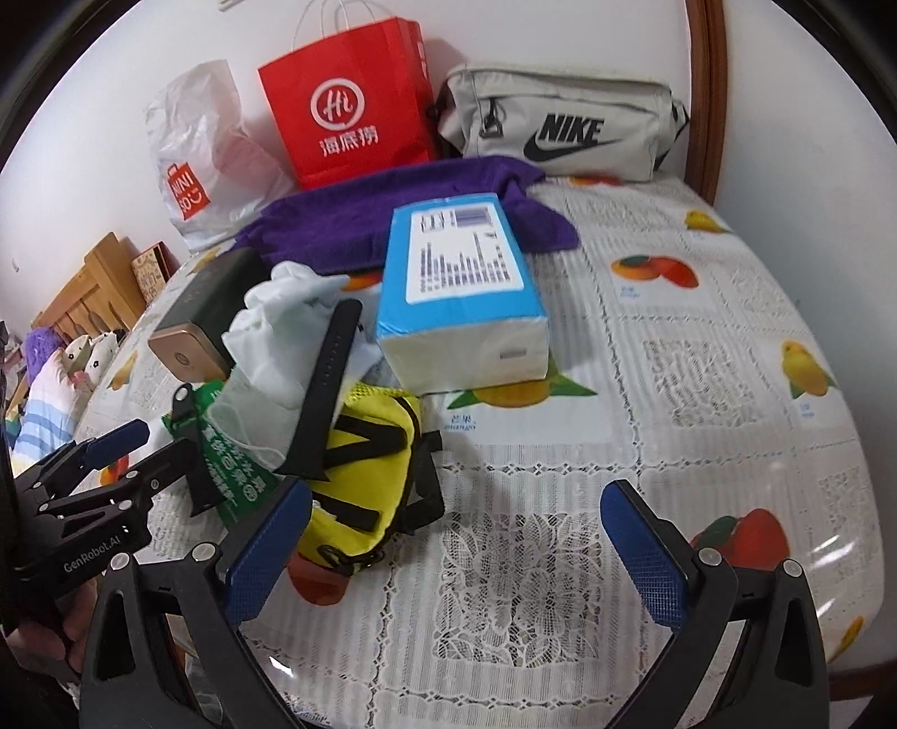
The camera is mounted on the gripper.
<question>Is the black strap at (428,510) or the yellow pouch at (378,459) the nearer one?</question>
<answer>black strap</answer>
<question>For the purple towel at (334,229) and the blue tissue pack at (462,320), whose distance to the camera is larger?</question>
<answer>purple towel</answer>
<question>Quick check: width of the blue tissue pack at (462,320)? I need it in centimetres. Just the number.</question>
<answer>8.4</answer>
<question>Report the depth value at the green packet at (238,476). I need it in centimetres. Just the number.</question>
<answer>17.5</answer>
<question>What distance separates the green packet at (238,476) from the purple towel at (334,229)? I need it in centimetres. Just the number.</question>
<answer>32.7</answer>
